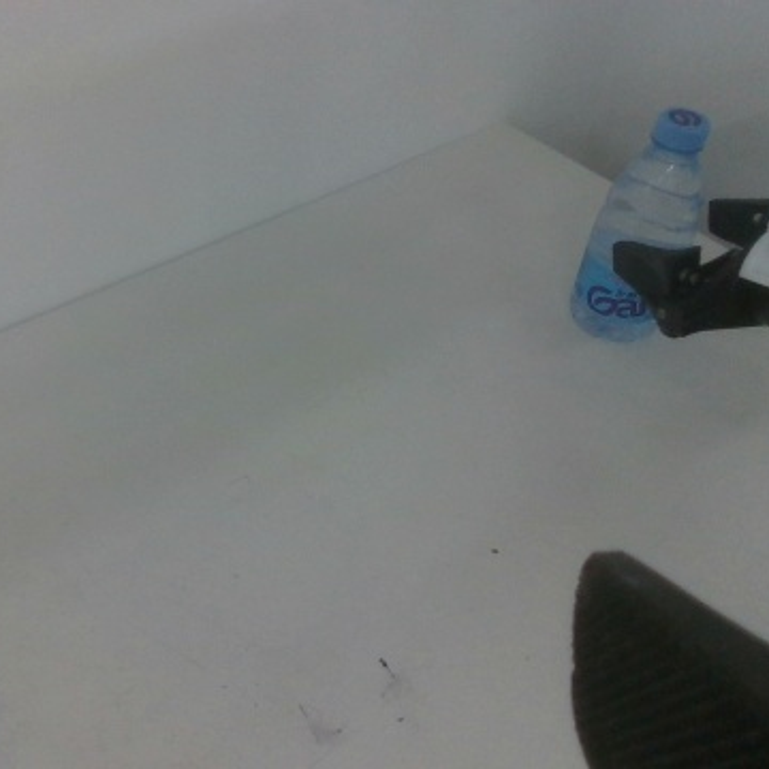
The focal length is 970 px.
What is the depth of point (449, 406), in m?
0.645
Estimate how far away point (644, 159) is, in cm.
59.5
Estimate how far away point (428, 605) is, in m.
0.537
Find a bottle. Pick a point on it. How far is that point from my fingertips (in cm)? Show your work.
Where the fingertips would meet: at (281, 637), depth ≈ 11.9 cm
Bottle: at (654, 203), depth ≈ 60.0 cm
Ahead = object depth - fingertip depth = 60.0 - 11.9 = 48.1 cm
Right of the fingertips ≈ 24.6 cm
Down from the fingertips ≈ -14.3 cm
Straight-line distance = √(ahead² + right² + down²) = √(48.1² + 24.6² + (-14.3)²) = 55.9 cm
